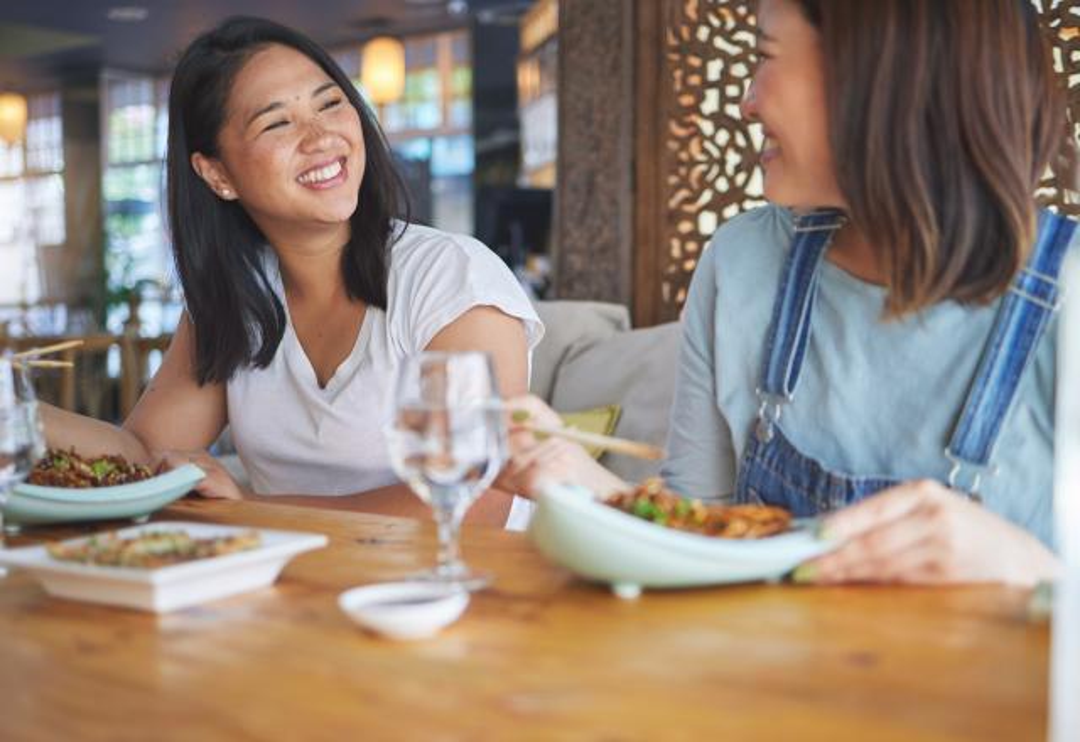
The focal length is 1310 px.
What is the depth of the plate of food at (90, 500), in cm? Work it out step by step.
Opposite edges: (0, 500), (205, 476)
Real size: about 26.6 cm
Apparent size = sqrt((205 - 0)^2 + (500 - 476)^2) = 206 px
Distance = focal length * real size / apparent size = 1310 * 26.6 / 206 = 169.2 cm
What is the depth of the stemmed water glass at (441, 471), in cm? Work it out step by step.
Opposite edges: (446, 352), (446, 582)
Real size: about 18.6 cm
Apparent size = 582 - 352 = 230 px
Distance = focal length * real size / apparent size = 1310 * 18.6 / 230 = 105.9 cm
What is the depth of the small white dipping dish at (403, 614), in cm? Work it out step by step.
Opposite edges: (338, 605), (468, 605)
Real size: about 10.4 cm
Apparent size = 468 - 338 = 130 px
Distance = focal length * real size / apparent size = 1310 * 10.4 / 130 = 104.8 cm
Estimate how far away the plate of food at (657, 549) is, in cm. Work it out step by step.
Opposite edges: (535, 502), (825, 549)
Real size: about 25.3 cm
Apparent size = sqrt((825 - 535)^2 + (549 - 502)^2) = 294 px
Distance = focal length * real size / apparent size = 1310 * 25.3 / 294 = 112.7 cm
